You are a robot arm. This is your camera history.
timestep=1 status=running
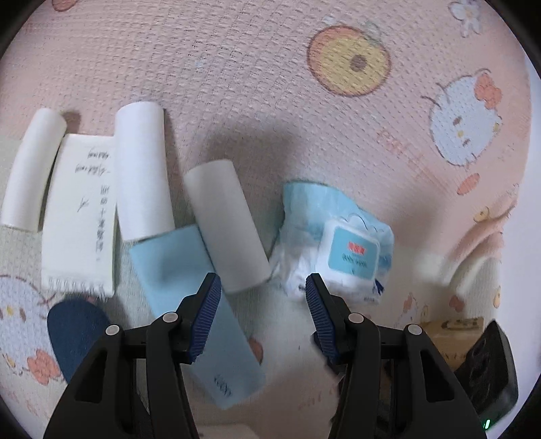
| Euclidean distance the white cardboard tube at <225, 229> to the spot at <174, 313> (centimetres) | 7.1 |
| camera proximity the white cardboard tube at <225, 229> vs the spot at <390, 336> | spot at <390, 336> |
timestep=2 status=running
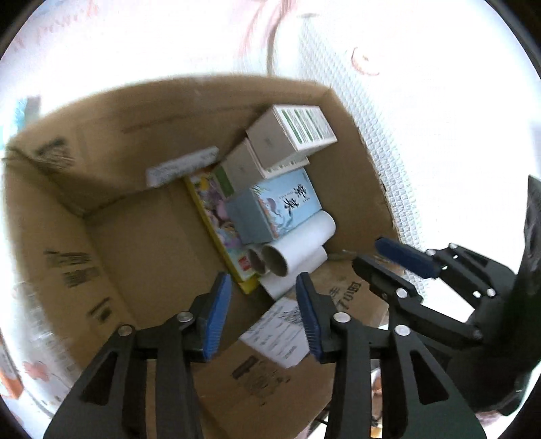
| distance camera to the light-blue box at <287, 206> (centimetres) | 22.9 |
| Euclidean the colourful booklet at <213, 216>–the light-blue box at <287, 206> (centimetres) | 9.3 |
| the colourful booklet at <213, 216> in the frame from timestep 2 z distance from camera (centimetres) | 25.3 |
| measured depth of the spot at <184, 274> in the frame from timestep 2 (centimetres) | 23.7 |
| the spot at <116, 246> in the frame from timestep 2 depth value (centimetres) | 20.0 |
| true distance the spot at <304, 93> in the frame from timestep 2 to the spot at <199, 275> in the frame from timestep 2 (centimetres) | 24.2 |
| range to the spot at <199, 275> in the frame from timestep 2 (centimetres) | 24.6 |
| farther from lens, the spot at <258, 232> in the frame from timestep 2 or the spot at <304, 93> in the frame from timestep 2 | spot at <258, 232> in the frame from timestep 2 |
